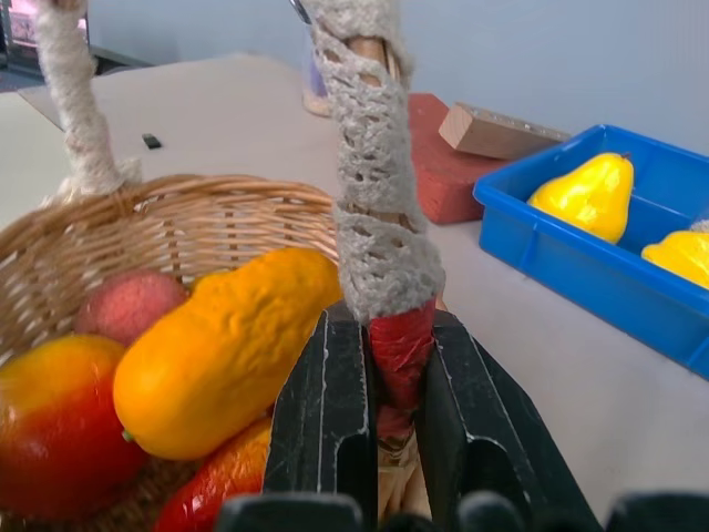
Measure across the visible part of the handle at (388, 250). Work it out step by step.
True span ≈ 1.5 cm
Edges: (341, 258), (431, 243)
Apparent span = sqrt((431 - 341)^2 + (258 - 243)^2) = 91 px
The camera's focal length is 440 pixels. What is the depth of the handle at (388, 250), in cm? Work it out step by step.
Depth = focal length * true span / apparent span = 440 * 1.5 / 91 = 7.3 cm
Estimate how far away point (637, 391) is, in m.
0.27
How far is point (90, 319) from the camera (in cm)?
19.8
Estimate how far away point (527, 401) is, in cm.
6.5
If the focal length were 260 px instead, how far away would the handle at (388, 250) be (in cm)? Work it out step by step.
Depth = focal length * true span / apparent span = 260 * 1.5 / 91 = 4.3 cm
